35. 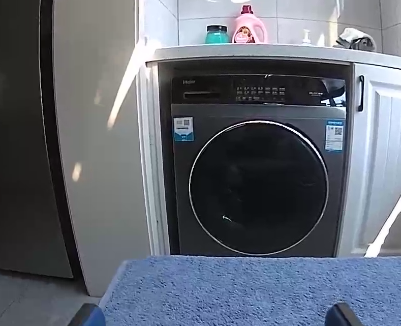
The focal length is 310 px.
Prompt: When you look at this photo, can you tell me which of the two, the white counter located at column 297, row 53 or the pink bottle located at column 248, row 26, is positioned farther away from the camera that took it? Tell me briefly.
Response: The pink bottle is more distant.

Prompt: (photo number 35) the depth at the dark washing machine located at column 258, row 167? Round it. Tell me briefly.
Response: Approximately 103 centimeters.

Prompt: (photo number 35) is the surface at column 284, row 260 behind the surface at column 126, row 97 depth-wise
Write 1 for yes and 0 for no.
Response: 0

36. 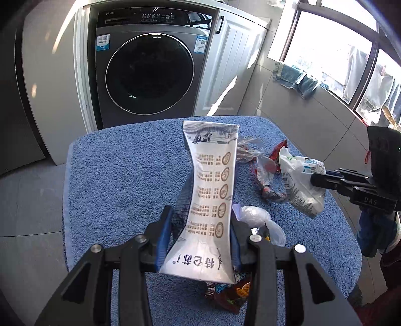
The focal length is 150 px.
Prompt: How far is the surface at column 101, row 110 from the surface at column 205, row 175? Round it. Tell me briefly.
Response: They're about 87 centimeters apart.

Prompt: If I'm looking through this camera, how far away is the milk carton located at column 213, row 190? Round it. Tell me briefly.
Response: Close to 10 centimeters.

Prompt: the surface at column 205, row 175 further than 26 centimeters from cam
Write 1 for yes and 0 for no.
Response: 0

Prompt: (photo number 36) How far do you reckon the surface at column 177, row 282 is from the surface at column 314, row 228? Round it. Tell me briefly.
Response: 28 centimeters or so.

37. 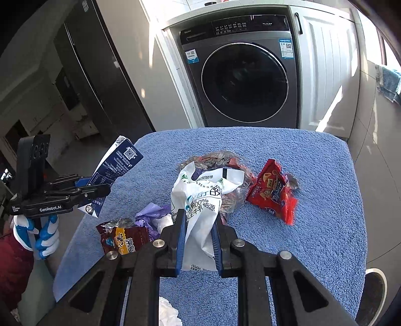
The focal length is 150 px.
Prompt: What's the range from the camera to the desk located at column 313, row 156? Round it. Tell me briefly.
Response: Depth: 23 centimeters.

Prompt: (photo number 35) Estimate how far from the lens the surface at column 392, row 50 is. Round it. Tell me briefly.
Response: It's about 135 centimeters away.

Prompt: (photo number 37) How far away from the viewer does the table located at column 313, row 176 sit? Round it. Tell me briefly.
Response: Roughly 21 centimeters.

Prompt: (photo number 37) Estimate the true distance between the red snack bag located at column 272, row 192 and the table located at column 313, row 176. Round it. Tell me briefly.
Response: My estimate is 10 centimeters.

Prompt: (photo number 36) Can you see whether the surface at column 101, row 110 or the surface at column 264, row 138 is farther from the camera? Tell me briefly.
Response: The surface at column 101, row 110 sits farther back.

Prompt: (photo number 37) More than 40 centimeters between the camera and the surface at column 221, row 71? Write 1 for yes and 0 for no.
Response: 1

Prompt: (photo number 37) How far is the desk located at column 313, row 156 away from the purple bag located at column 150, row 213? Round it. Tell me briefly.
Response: Roughly 31 centimeters.

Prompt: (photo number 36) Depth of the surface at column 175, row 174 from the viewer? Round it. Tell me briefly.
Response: It's about 26 centimeters away.

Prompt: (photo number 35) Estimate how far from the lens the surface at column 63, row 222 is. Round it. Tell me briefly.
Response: Maybe 119 centimeters.

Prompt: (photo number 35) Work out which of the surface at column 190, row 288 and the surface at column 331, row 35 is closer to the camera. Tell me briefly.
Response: The surface at column 190, row 288.

